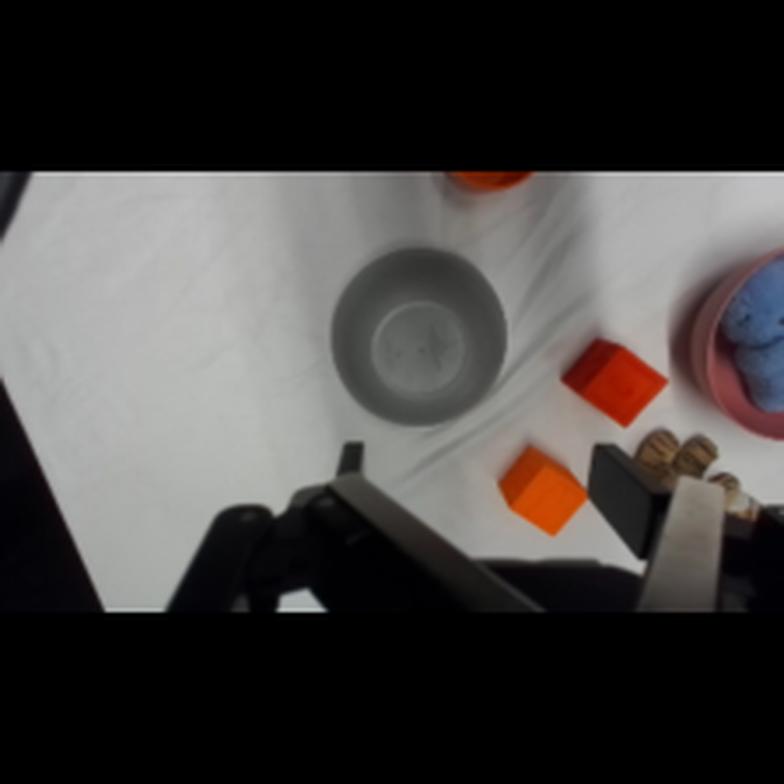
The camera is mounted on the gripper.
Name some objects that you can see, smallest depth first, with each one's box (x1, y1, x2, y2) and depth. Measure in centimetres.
1. gray bowl: [332, 248, 508, 427]; 36.5 cm
2. pink bowl: [690, 248, 784, 441]; 37.8 cm
3. orange cube: [564, 340, 668, 427]; 38.6 cm
4. orange cube: [500, 448, 588, 536]; 40.9 cm

